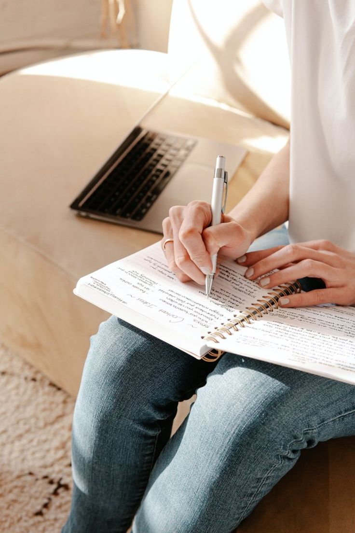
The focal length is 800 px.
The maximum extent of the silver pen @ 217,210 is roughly 12.5cm.
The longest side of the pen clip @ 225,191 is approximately 3.8cm.
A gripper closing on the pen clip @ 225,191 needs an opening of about 0.4cm.
